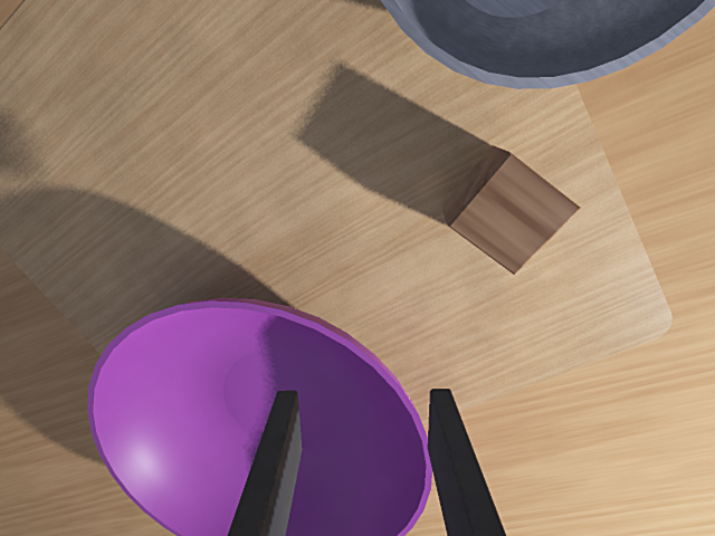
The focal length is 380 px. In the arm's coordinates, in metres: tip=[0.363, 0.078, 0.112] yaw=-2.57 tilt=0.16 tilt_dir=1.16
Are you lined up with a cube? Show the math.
Cube: at (507, 209)
Going straight down, the gripper lands at: (383, 298)
Offset right in the image ≈ 0.046 m
Offset up in the image ≈ 0.053 m
Image right, in the arm's axes = (cos(yaw), sin(yaw)) = (cos(-2.57), sin(-2.57)) = (-0.841, -0.541)
Image up, in the arm's axes = (-sin(yaw), cos(yaw)) = (0.541, -0.841)
Move = offset right * image right + offset up * image up = 0.046 * (-0.841, -0.541) + 0.053 * (0.541, -0.841) = (-0.010, -0.069) m
New position = tip + move = (0.363, 0.078) + (-0.010, -0.069) = (0.353, 0.009) m
Length of the move = sqrt((-0.010)^2 + (-0.069)^2) = 0.070 m
Lined up (within 0.02 m)? 0.070 >= 0.02, so no
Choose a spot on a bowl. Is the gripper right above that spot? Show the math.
Bowl: at (215, 408)
Going straight down, the gripper lands at: (383, 298)
Offset right in the image ≈ -0.100 m
Offset up in the image ≈ -0.076 m
Image right, in the arm's axes = (cos(yaw), sin(yaw)) = (cos(-2.57), sin(-2.57)) = (-0.841, -0.541)
Image up, in the arm's axes = (-sin(yaw), cos(yaw)) = (0.541, -0.841)
Move = offset right * image right + offset up * image up = -0.100 * (-0.841, -0.541) + (-0.076) * (0.541, -0.841) = (0.043, 0.118) m
New position = tip + move = (0.363, 0.078) + (0.043, 0.118) = (0.406, 0.196) m
Length of the move = sqrt(0.043^2 + 0.118^2) = 0.126 m
Lined up (within 0.02 m)? 0.126 >= 0.02, so no
